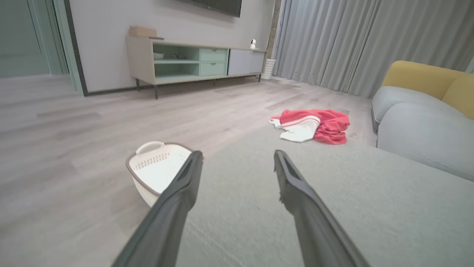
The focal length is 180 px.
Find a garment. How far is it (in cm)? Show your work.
Pixel: (318, 124)
Edge pixels: (275, 127), (347, 127)
Size in the image = 347 - 275 = 72 px
Real size: about 19.1 cm
Depth = focal length * real size / size in the image = 180 * 19.1 / 72 = 47.8 cm
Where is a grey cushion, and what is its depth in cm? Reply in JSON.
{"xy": [428, 135], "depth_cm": 69.5}
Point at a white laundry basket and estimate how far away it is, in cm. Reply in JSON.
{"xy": [153, 165], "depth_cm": 73.6}
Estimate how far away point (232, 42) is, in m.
2.701
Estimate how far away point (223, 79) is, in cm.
292.7
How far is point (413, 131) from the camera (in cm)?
76.7
